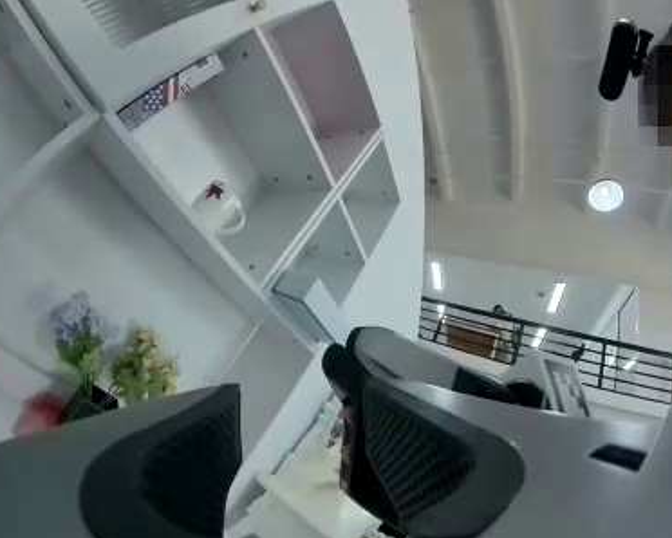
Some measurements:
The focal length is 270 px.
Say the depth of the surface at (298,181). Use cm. 70.5 cm
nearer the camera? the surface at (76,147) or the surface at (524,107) The surface at (76,147)
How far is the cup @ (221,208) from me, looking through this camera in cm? 46.4 cm
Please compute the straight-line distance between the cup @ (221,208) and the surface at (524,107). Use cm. 573.7 cm
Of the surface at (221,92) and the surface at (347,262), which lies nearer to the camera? The surface at (221,92)
